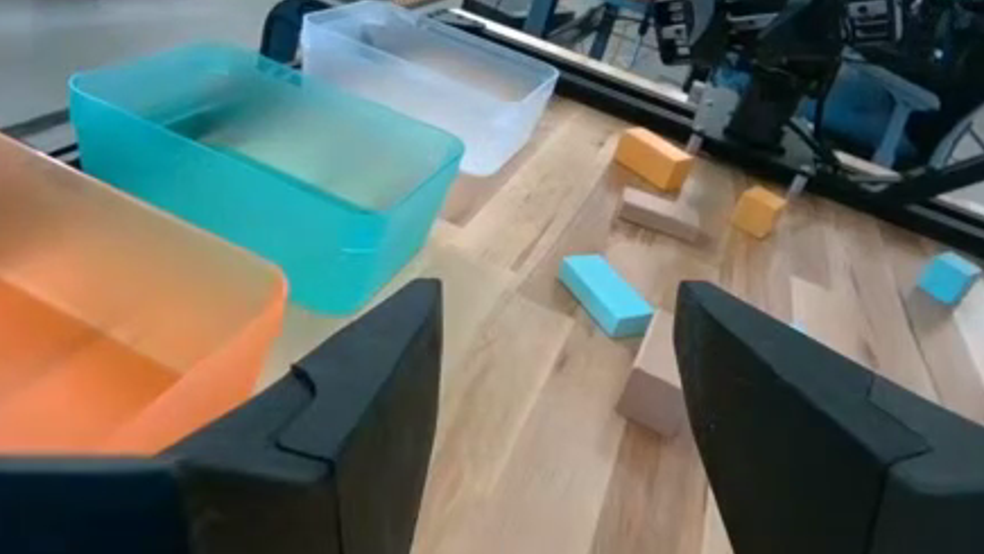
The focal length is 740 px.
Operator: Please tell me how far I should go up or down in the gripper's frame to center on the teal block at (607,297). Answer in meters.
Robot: 0.15 m down
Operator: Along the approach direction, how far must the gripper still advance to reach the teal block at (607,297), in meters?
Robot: 0.28 m
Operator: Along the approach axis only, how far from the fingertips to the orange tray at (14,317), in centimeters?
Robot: 17 cm
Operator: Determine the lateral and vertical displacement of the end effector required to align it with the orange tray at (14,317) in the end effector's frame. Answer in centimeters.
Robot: 22 cm left; 10 cm down
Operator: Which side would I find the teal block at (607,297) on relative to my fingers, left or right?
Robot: right
